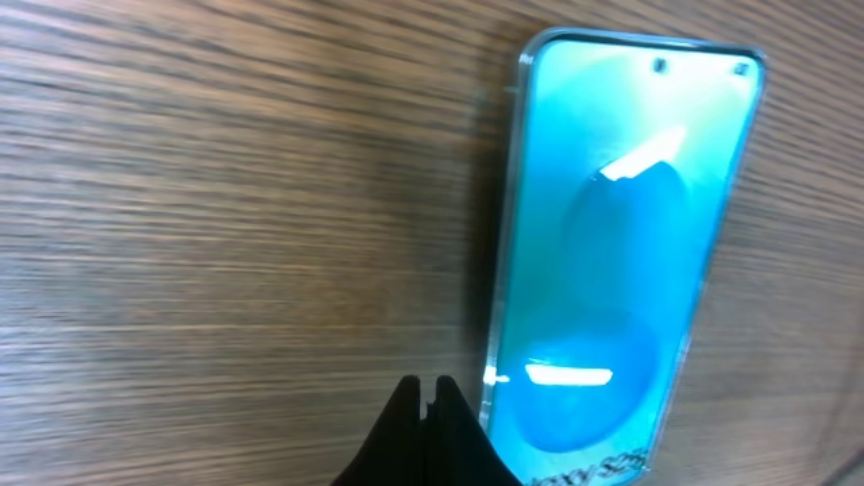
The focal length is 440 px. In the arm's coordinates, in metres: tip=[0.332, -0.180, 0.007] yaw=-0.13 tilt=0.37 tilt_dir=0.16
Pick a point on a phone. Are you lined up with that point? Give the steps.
Phone: at (637, 103)
Going straight down, the gripper lands at: (401, 350)
Gap right in the picture ≈ 0.055 m
Gap up in the picture ≈ 0.061 m
Picture right, in the arm's axes = (cos(yaw), sin(yaw)) = (cos(-0.13), sin(-0.13)) = (0.992, -0.130)
Picture up, in the arm's axes = (-sin(yaw), cos(yaw)) = (0.130, 0.992)
Move = gap right × picture right + gap up × picture up = 0.055 × (0.992, -0.130) + 0.061 × (0.130, 0.992) = (0.062, 0.053) m
New position = tip + move = (0.332, -0.180) + (0.062, 0.053) = (0.394, -0.127) m
Distance to move = √(0.062² + 0.053²) = 0.082 m
Lined up (within 0.02 m)? 0.082 ≥ 0.02, so no
